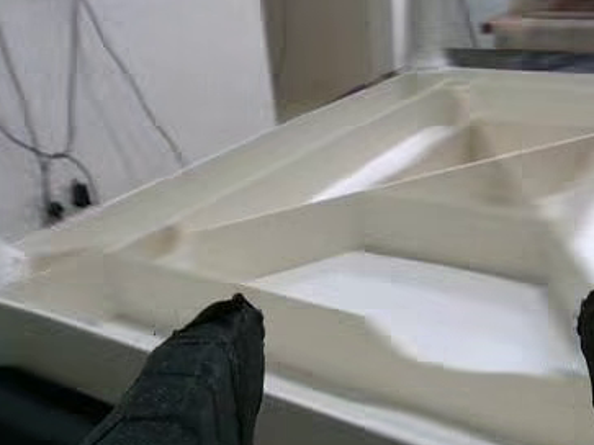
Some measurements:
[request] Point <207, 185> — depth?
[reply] roughly 38.4 centimeters
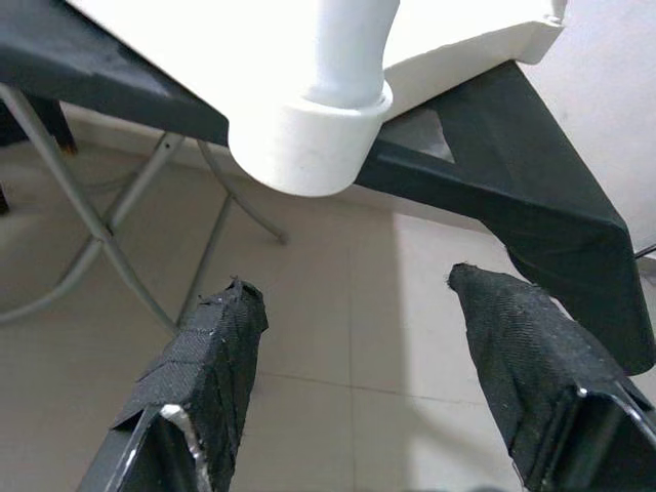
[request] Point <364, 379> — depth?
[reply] roughly 90.7 centimeters
